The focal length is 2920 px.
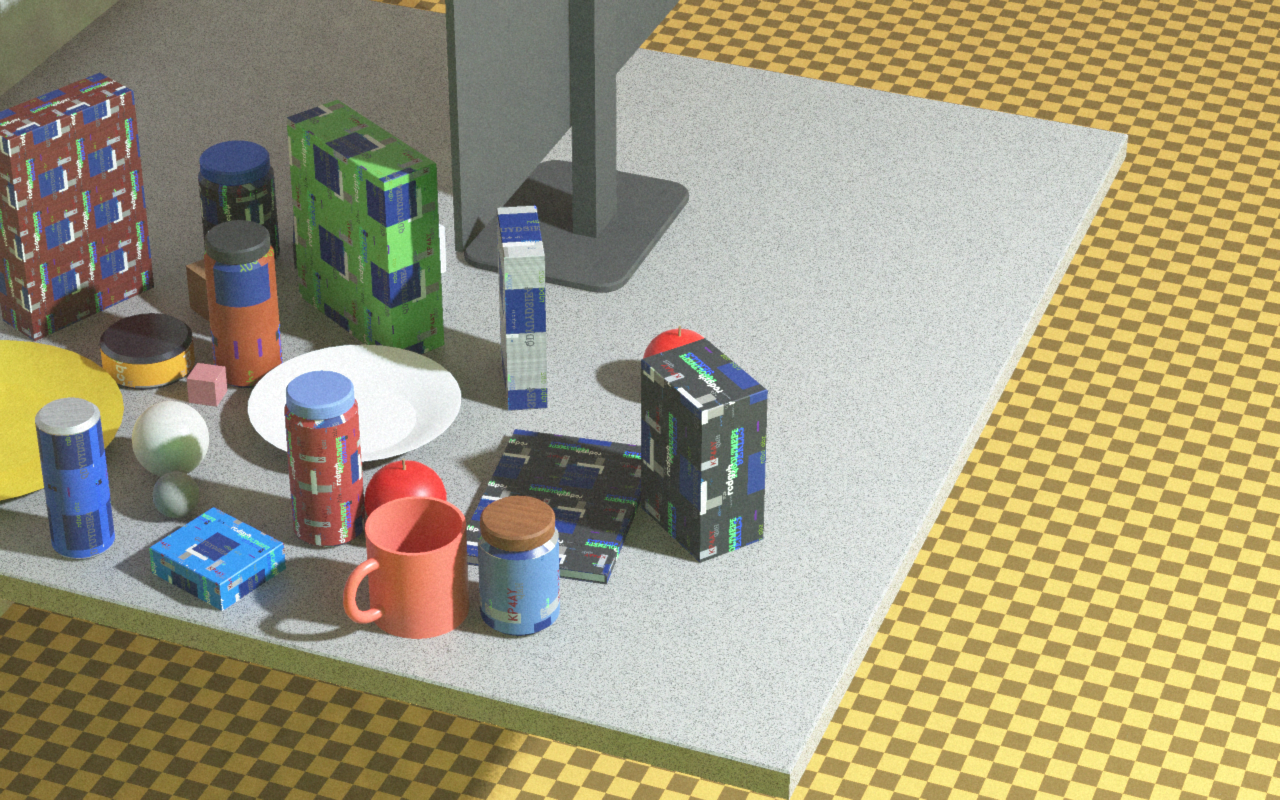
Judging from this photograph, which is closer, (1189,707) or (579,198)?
(579,198)

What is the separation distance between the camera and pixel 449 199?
117.05 inches

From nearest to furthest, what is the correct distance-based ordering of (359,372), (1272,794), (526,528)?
(526,528), (359,372), (1272,794)

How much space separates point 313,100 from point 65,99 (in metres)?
0.49

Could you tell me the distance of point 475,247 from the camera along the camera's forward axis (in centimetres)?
287.3

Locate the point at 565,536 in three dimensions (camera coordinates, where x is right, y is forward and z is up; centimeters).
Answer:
(-6.3, 247.1, -11.5)

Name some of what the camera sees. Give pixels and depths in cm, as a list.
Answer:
- box [366, 228]: 266.0 cm
- jar [238, 187]: 279.5 cm

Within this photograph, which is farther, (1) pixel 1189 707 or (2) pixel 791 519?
(1) pixel 1189 707

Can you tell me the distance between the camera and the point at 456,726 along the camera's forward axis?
3.23 metres

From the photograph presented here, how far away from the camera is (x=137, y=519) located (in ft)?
8.23

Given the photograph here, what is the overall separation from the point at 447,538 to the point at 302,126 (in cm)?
49.0

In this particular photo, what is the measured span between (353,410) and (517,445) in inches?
8.34

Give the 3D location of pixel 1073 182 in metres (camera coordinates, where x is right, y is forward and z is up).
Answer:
(0.445, 3.003, 0.224)

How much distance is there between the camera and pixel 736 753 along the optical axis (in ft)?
7.39

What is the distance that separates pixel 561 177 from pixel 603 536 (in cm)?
62.5

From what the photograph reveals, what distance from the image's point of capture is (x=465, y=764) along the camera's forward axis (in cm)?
317.4

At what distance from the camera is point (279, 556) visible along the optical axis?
243.6 centimetres

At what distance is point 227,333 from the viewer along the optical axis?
2.64 metres
